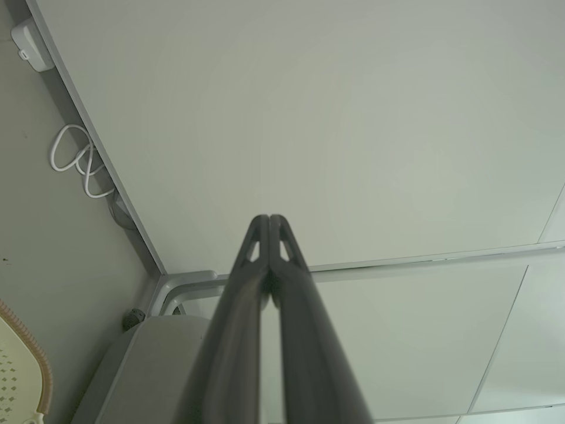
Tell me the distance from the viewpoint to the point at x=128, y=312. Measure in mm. 829 millimetres.
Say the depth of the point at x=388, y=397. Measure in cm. 134.9 centimetres.
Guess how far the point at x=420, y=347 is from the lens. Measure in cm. 112.5 centimetres.
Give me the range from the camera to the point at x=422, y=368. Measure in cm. 120.7 centimetres.
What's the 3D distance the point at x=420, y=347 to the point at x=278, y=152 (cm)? 96.5 centimetres.
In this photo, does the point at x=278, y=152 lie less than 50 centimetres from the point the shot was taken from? No.
